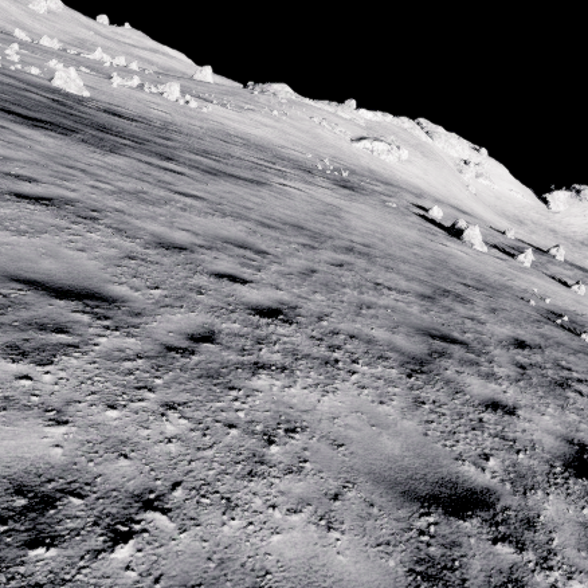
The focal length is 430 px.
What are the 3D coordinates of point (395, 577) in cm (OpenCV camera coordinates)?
(64, 178, 277)

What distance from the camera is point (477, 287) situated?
13.5 metres

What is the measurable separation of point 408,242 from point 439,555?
50.7 ft

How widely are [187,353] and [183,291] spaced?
4.66 feet

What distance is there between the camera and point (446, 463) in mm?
4062

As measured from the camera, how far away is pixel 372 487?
3.43 metres

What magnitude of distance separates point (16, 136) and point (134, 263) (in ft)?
22.2

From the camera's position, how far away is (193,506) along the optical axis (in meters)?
2.74

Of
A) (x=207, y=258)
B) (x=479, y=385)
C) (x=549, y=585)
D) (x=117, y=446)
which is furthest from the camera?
(x=207, y=258)

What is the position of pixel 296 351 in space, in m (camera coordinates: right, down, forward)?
(0.03, 0.65, 5.05)

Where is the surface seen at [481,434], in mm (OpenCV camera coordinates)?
(2093, 1550, 4796)

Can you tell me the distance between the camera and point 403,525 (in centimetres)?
319

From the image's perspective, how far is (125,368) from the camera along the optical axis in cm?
370

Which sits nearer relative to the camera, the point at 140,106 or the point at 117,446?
the point at 117,446

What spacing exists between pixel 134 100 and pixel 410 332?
29.9 m

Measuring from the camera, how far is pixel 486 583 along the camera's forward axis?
2981 millimetres

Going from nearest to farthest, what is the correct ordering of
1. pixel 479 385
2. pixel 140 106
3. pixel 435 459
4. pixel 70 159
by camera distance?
pixel 435 459 → pixel 479 385 → pixel 70 159 → pixel 140 106

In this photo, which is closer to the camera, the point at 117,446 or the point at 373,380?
the point at 117,446

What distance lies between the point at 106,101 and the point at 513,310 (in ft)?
78.3

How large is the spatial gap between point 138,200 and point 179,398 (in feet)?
19.9

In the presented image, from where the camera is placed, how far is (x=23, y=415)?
292cm

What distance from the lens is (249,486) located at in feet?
9.92

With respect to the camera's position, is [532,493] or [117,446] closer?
[117,446]
